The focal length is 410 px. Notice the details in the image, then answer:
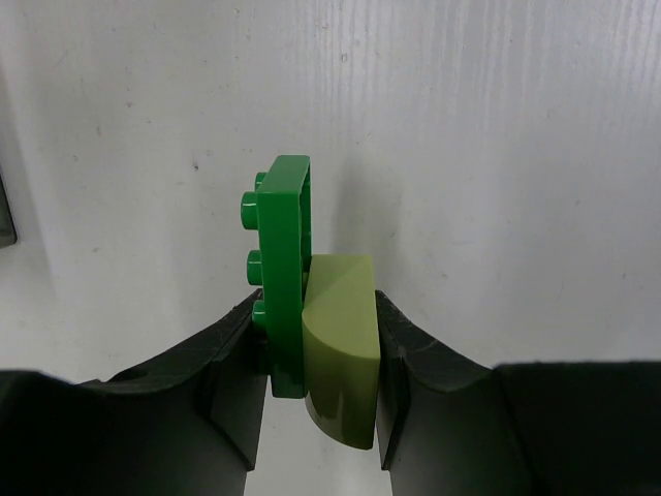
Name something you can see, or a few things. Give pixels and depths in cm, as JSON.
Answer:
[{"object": "dark green plate", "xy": [287, 270], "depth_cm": 9.8}, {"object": "pale yellow-green sloped lego", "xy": [340, 351], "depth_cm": 9.1}]

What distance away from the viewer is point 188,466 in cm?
5.8

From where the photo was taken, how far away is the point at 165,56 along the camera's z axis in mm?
155

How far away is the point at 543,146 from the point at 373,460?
0.110 metres

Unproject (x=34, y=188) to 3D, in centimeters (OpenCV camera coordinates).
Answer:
(-14.6, -3.2, 19.5)

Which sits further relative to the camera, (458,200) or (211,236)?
(211,236)

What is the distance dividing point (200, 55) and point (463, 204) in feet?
0.368

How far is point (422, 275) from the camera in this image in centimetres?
15.5

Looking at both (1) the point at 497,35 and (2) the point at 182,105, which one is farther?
(2) the point at 182,105

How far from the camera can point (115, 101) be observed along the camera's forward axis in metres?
0.168

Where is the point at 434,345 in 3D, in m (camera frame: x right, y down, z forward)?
(0.023, 0.021, 0.091)

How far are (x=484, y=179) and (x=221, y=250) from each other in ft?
0.363

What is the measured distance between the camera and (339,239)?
0.160m

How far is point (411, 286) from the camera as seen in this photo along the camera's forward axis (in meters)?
0.158

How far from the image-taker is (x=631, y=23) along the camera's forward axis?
0.376ft

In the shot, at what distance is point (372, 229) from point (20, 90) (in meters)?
0.169

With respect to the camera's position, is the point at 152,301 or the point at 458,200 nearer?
the point at 458,200

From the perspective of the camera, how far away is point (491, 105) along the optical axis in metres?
0.131
